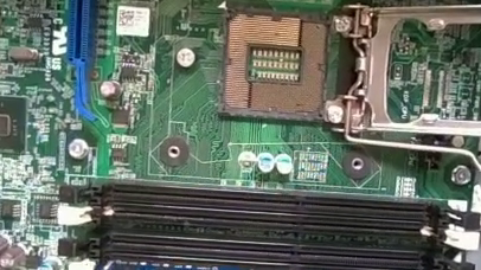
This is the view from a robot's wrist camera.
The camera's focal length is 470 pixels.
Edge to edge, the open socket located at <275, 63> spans 4.0 cm.
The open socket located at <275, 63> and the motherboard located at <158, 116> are 5.2 cm apart.
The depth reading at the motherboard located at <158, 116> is 18.9 cm.
